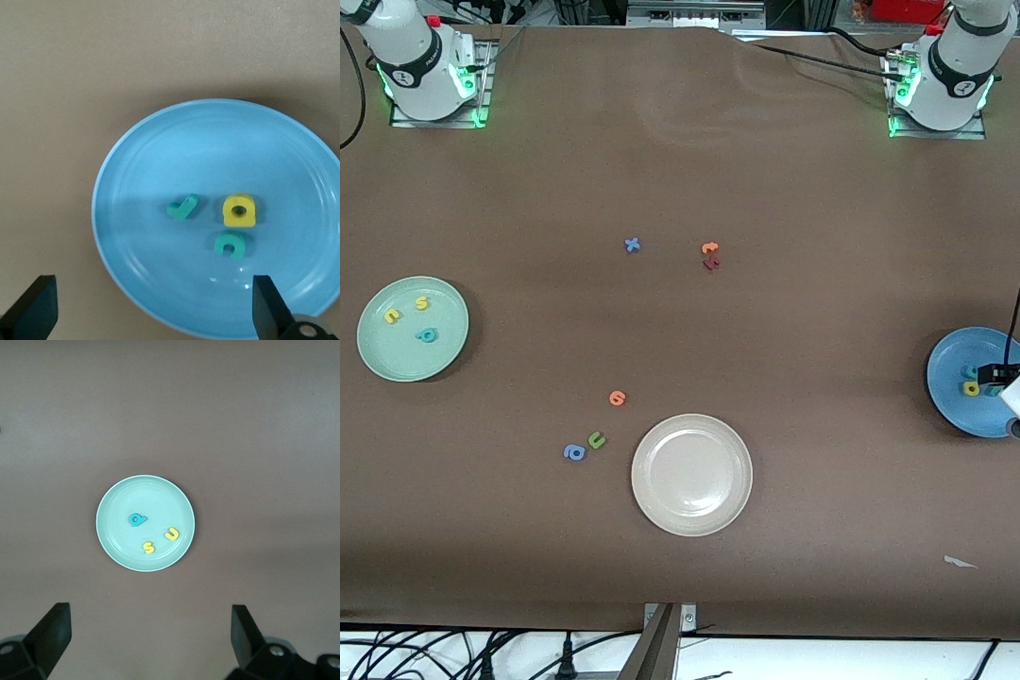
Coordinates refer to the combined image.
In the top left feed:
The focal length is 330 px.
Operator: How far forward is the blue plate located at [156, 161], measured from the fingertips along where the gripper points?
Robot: Something like 9.6 cm.
